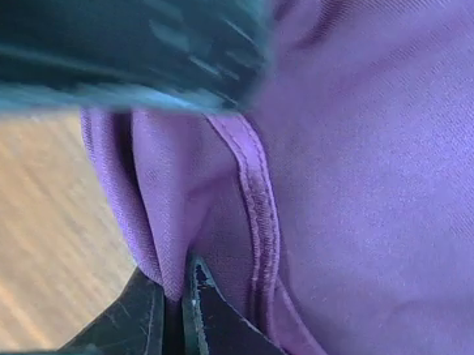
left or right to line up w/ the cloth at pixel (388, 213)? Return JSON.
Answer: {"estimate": "right"}
